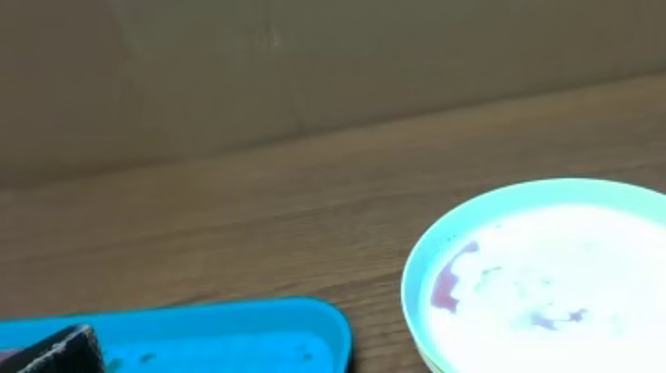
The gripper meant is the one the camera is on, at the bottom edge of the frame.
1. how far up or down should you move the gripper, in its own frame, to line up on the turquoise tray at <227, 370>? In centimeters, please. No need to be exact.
Down: 20 centimeters.
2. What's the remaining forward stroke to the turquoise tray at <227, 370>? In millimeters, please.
195 millimeters.
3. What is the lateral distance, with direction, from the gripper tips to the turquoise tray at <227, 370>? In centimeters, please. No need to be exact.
Left: 10 centimeters.
